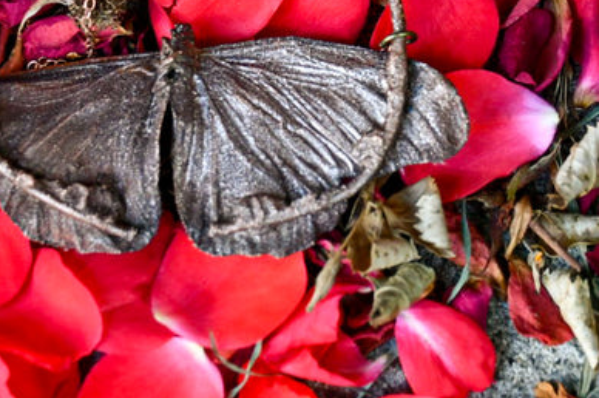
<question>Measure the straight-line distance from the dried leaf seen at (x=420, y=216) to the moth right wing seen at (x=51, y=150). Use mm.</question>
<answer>74</answer>
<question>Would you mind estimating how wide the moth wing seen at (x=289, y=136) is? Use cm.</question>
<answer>4.0</answer>
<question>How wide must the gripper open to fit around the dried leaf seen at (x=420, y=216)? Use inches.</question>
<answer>0.4</answer>
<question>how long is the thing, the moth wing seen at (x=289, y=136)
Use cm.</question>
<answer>5.7</answer>
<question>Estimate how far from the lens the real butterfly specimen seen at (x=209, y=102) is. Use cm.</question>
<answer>27.1</answer>
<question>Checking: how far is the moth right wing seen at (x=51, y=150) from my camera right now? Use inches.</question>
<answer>10.5</answer>
